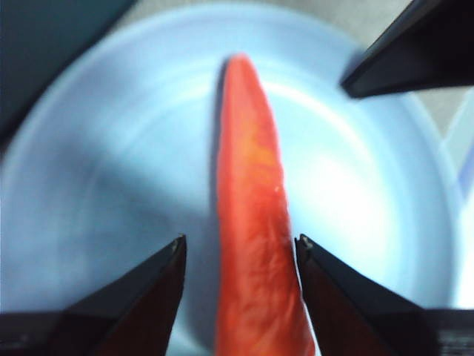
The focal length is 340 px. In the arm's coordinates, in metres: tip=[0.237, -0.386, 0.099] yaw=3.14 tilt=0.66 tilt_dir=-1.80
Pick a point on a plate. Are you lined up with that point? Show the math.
Plate: at (89, 170)
Going straight down, the gripper lands at: (238, 248)
Error right in the image ≈ -0.065 m
Error up in the image ≈ 0.034 m
Image right, in the arm's axes = (cos(yaw), sin(yaw)) = (cos(3.14), sin(3.14)) = (-1.000, 0.002)
Image up, in the arm's axes = (-sin(yaw), cos(yaw)) = (-0.002, -1.000)
Move = error right × image right + error up × image up = -0.065 × (-1.000, 0.002) + 0.034 × (-0.002, -1.000) = (0.065, -0.034) m
Goal = tip + move = (0.237, -0.386) + (0.065, -0.034) = (0.302, -0.420) m
Length of the move = √(0.065² + (-0.034)²) = 0.073 m
Lined up (within 0.02 m)? 0.073 ≥ 0.02, so no
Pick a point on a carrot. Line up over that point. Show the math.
Carrot: at (252, 186)
Going straight down, the gripper lands at: (238, 248)
Error right in the image ≈ 0.007 m
Error up in the image ≈ 0.028 m
Image right, in the arm's axes = (cos(yaw), sin(yaw)) = (cos(3.14), sin(3.14)) = (-1.000, 0.002)
Image up, in the arm's axes = (-sin(yaw), cos(yaw)) = (-0.002, -1.000)
Move = error right × image right + error up × image up = 0.007 × (-1.000, 0.002) + 0.028 × (-0.002, -1.000) = (-0.007, -0.028) m
Goal = tip + move = (0.237, -0.386) + (-0.007, -0.028) = (0.230, -0.414) m
Length of the move = √((-0.007)² + (-0.028)²) = 0.029 m
Lined up to begin with (within 0.02 m)? 0.029 ≥ 0.02, so no
